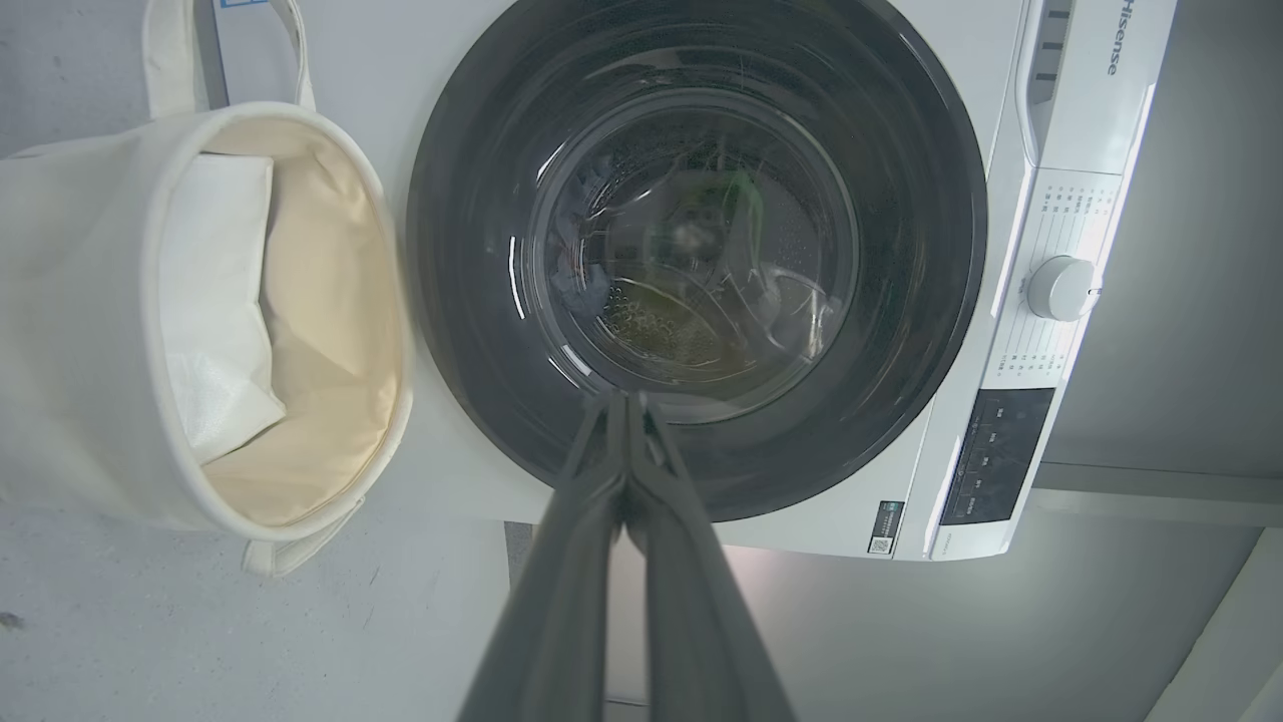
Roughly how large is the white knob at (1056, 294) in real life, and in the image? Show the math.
True span ≈ 5.7 cm
Opposite edges: (1051, 318), (1066, 256)
Span in the image = √((1066 - 1051)² + (318 - 256)²) = 64 px
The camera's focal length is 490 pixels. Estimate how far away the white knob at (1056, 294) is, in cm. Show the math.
Depth = focal length · true span / span in the image = 490 · 5.7 / 64 = 43.6 cm
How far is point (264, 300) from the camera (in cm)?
42.2
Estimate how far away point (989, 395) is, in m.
0.476
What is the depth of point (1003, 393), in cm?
47.5
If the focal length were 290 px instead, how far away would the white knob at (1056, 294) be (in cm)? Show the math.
Depth = focal length · true span / span in the image = 290 · 5.7 / 64 = 25.8 cm
